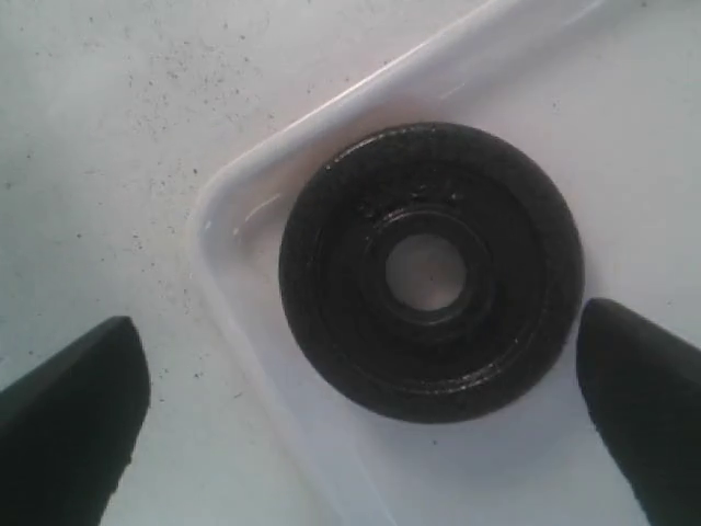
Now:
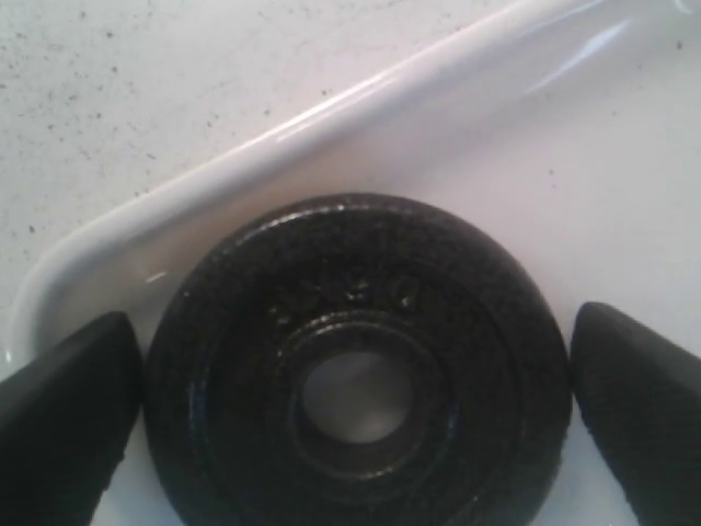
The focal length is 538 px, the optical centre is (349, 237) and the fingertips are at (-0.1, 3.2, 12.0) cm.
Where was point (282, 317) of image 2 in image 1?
[367, 212]
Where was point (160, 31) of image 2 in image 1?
[274, 32]
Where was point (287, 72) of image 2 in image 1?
[359, 51]
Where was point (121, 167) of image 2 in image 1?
[251, 124]
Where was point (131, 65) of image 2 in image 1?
[258, 55]
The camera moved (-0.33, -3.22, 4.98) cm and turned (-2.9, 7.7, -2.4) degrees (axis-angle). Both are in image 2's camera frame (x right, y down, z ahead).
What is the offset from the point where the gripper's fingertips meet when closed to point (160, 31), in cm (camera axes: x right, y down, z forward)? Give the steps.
In image 1: (274, 32)
Lens distortion: small
With the camera's turn undone = (274, 32) rotated by (2.9, -7.7, 2.4) degrees = (206, -11)
Shift in x = 206 - 160 = 46 px
Pixels from centre = 206 - 349 = -143 px
Depth = (focal length * move right - pixels from centre * move ahead) / shift = (538 * (-0.33) - (-143) * 4.98) / 46 = (-177.54 - (-712.14)) / 46 = 534.6 / 46 = 11.6 cm
Right of the camera = (x - centre x) * depth / focal length = (160 - 349) * 11.6 / 538 = -4.1 cm
Down from the camera = (y - centre y) * depth / focal length = (31 - 237) * 11.6 / 538 = -4.4 cm
Offset = (right, down, depth) - fingertips = (-4.1, -4.4, 11.6) - (-0.1, 3.2, 12.0) = (-4.0, -7.6, -0.4) cm
Would the fingertips close on that exact spot? no
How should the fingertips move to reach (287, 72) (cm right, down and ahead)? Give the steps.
In image 1: (359, 51)
Lens distortion: small
With the camera's turn undone = (359, 51) rotated by (2.9, -7.7, 2.4) degrees = (295, 18)
Shift in y = 18 - 72 = -54 px
Pixels from centre = 18 - 237 = -219 px
Depth = (focal length * move down - pixels from centre * move ahead) / shift = (538 * (-3.22) - (-219) * 4.98) / (-54) = (-1732.36 - (-1090.62)) / (-54) = -641.74 / (-54) = 11.9 cm
Right of the camera = (x - centre x) * depth / focal length = (287 - 349) * 11.9 / 538 = -1.4 cm
Down from the camera = (y - centre y) * depth / focal length = (72 - 237) * 11.9 / 538 = -3.6 cm
Offset = (right, down, depth) - fingertips = (-1.4, -3.6, 11.9) - (-0.1, 3.2, 12.0) = (-1.3, -6.8, -0.1) cm
Would the fingertips close on that exact spot? no
